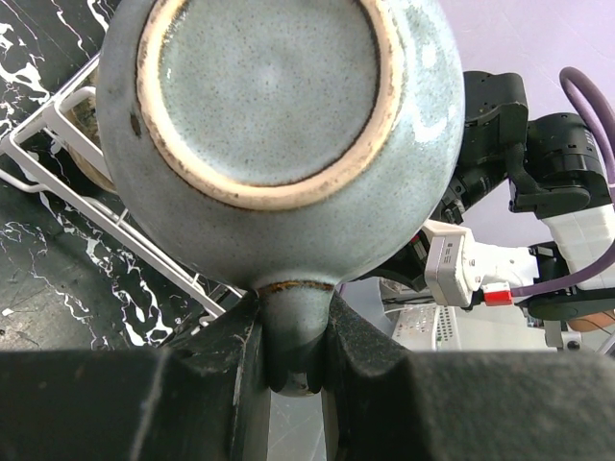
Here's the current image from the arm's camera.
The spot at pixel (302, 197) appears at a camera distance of 7.9 centimetres.
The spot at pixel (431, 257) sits 26.8 centimetres from the camera.
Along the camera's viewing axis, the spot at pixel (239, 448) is 6.1 centimetres out.
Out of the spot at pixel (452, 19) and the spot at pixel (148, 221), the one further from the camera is the spot at pixel (452, 19).
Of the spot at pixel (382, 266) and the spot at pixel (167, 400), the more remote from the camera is the spot at pixel (382, 266).
